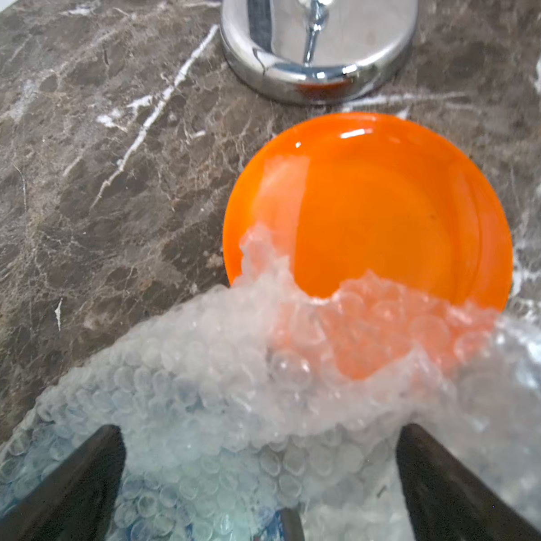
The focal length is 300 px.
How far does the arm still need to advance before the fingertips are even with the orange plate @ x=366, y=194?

0.121 metres

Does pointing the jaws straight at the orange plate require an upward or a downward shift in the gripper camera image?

up

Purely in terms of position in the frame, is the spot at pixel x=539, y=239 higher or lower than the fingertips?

higher

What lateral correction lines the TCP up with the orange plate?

right 0.065 metres

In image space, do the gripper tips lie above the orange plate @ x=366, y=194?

no

